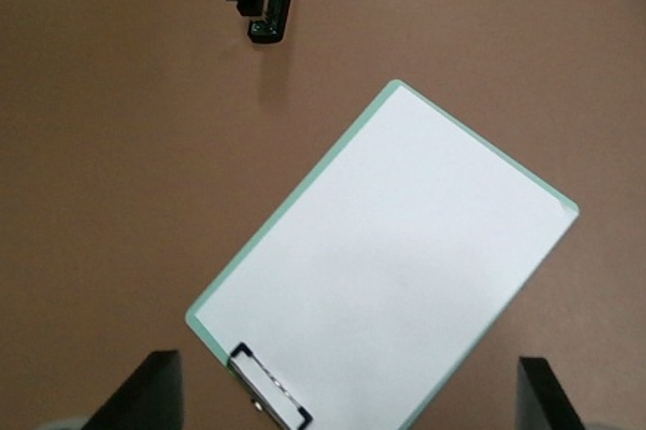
<question>Along the gripper's forward direction, how far do the fingertips have left to the clipboard @ (374, 280)? Give it in cm. Digits only.</question>
<answer>33.5</answer>
<question>Does the extended centerline of the gripper come within 3.9 centimetres of the clipboard @ (374, 280)? Answer yes or no.</question>
<answer>no</answer>
